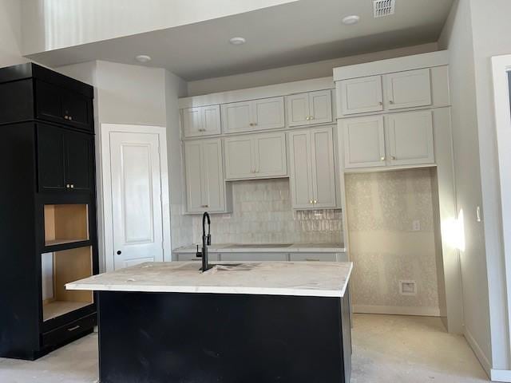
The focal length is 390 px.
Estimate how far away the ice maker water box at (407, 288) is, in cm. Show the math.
Edges: (399, 287), (416, 287)
True size ≈ 19.3 cm
Size in pixels = 416 − 399 = 17 px
Depth = focal length × true size / size in pixels = 390 × 19.3 / 17 = 442.8 cm
